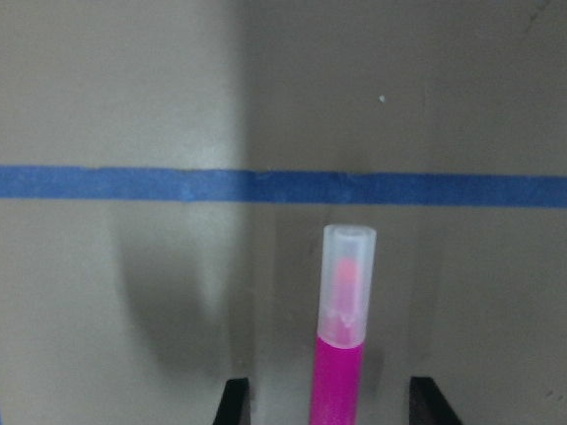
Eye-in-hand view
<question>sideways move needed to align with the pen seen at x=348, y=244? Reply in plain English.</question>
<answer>I'd say 5 mm right.</answer>
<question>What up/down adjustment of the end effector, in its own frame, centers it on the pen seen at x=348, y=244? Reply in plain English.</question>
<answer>Just 58 mm up.</answer>
